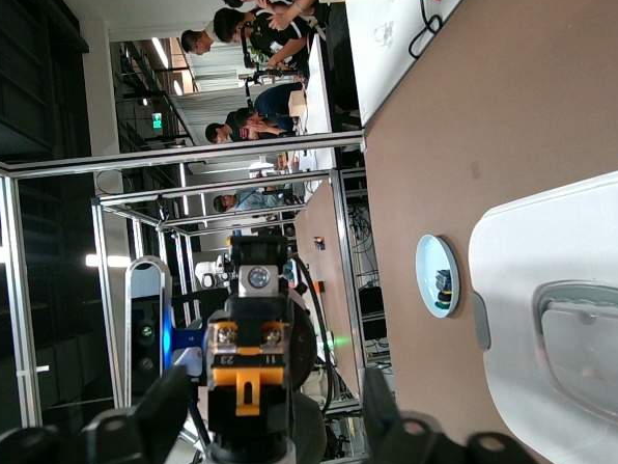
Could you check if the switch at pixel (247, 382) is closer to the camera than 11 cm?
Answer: No.
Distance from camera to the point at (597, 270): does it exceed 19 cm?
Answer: Yes.
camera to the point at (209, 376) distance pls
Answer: It's 16.2 cm away.
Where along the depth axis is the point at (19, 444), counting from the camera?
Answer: Depth: 9.9 cm.
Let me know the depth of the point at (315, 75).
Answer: Its depth is about 245.4 cm.
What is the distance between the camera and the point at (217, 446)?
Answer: 16.5 cm, roughly.
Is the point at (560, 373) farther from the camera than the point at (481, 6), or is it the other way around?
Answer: It would be the point at (481, 6).
